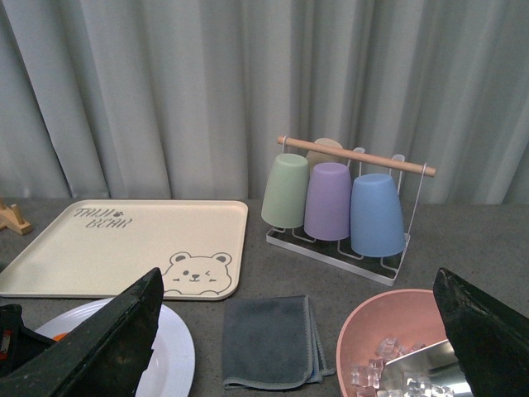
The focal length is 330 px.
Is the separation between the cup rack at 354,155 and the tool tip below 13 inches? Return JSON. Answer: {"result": false}
